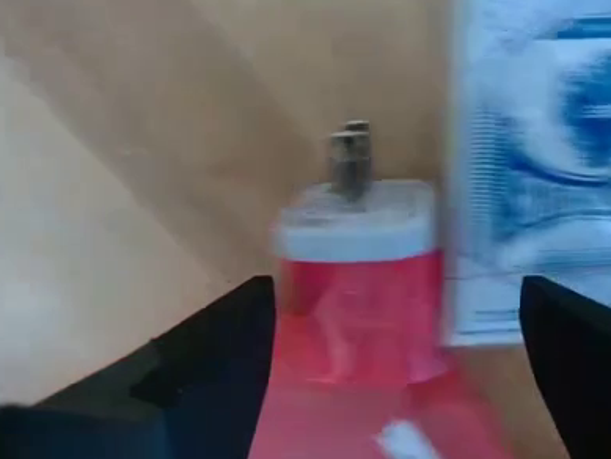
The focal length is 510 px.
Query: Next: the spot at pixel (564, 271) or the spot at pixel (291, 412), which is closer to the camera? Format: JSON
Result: {"estimate": "spot at pixel (564, 271)"}
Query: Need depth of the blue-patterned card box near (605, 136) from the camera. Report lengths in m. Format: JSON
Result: {"estimate_m": 0.105}
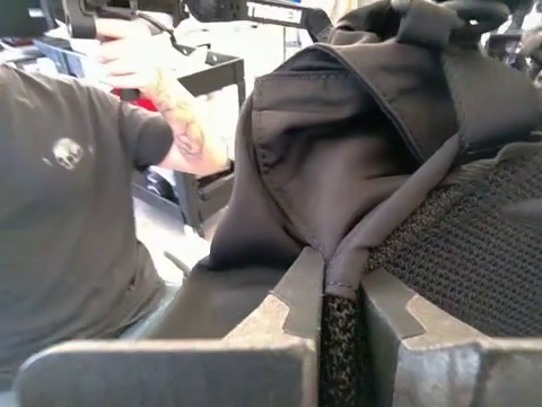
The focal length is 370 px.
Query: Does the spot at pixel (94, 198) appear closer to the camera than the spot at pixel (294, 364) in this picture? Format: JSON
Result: {"estimate": false}
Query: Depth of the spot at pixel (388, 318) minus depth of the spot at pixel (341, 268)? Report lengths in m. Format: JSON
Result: {"estimate_m": -0.021}
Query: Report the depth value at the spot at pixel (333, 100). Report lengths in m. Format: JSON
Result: {"estimate_m": 0.118}
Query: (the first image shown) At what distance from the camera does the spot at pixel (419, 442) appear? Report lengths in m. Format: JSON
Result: {"estimate_m": 0.131}
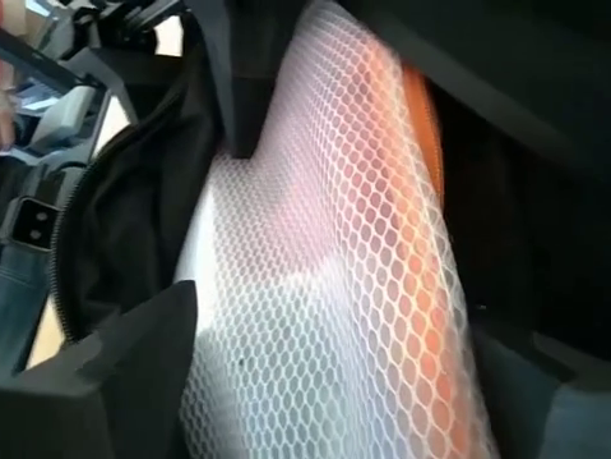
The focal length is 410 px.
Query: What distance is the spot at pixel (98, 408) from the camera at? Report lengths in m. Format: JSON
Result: {"estimate_m": 0.048}
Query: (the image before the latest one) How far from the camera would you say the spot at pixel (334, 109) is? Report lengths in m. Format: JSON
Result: {"estimate_m": 0.118}
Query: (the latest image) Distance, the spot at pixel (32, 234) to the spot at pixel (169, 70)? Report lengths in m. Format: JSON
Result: {"estimate_m": 0.235}
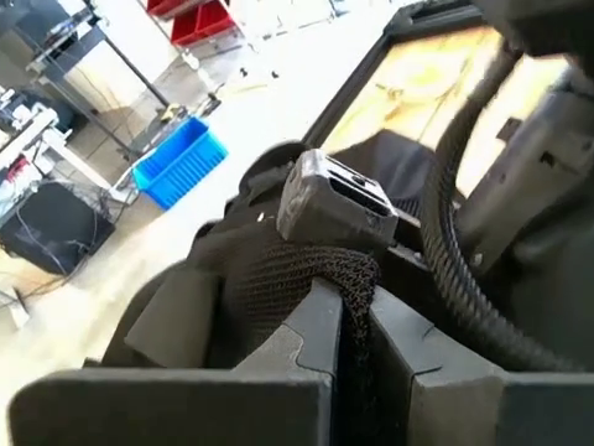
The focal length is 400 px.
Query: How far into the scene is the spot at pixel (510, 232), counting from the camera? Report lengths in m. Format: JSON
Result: {"estimate_m": 0.134}
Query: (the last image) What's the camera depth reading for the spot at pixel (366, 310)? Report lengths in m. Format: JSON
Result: {"estimate_m": 0.082}
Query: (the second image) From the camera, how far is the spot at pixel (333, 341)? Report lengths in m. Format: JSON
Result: {"estimate_m": 0.076}
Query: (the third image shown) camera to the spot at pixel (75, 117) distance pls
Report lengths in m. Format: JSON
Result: {"estimate_m": 0.739}
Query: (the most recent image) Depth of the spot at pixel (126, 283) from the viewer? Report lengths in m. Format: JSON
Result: {"estimate_m": 2.142}
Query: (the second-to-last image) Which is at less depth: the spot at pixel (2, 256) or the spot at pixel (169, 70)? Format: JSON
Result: {"estimate": "spot at pixel (169, 70)"}
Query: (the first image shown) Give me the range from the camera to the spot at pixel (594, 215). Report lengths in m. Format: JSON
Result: {"estimate_m": 0.111}
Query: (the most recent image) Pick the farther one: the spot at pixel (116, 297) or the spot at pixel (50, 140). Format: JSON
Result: {"estimate": "spot at pixel (50, 140)"}
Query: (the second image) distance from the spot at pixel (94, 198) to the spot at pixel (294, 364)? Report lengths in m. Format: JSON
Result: {"estimate_m": 0.556}
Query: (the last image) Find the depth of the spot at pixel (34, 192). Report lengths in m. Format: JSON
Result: {"estimate_m": 2.454}
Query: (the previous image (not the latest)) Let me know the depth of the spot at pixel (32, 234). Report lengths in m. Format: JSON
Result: {"estimate_m": 0.360}
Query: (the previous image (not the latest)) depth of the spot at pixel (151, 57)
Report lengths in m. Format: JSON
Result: {"estimate_m": 0.231}
